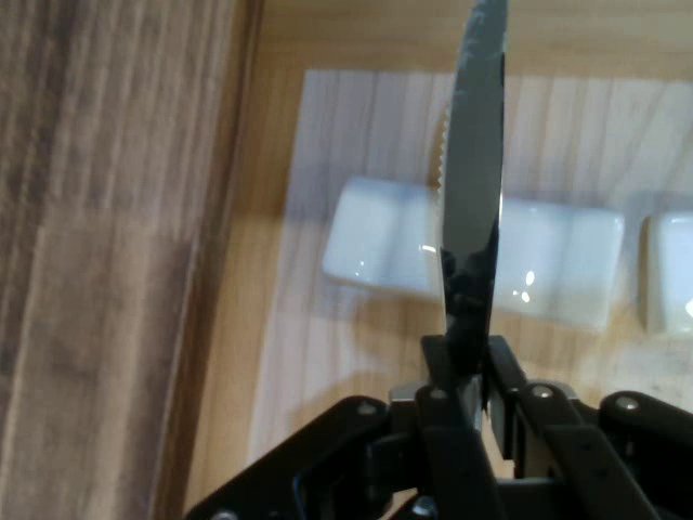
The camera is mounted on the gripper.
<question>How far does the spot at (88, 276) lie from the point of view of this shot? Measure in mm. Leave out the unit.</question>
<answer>183</answer>
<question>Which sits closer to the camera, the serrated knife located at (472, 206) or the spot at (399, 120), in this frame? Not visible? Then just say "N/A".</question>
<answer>serrated knife located at (472, 206)</answer>
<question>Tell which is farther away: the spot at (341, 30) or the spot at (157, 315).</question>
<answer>spot at (341, 30)</answer>
